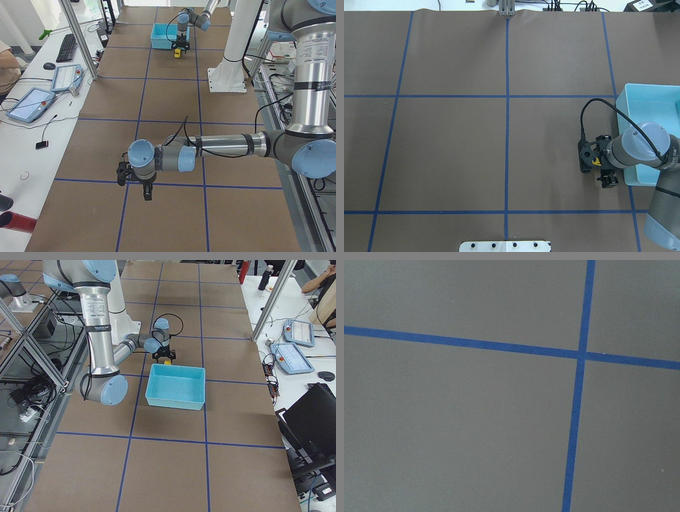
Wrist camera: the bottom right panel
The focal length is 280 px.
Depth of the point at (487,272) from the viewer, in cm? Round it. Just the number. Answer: 33
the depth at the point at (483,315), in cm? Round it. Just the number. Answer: 33
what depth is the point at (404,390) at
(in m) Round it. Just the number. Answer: 0.33
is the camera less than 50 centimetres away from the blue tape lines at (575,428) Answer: Yes.
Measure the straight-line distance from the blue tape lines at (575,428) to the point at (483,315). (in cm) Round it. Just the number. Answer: 18
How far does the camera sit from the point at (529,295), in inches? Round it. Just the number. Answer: 13
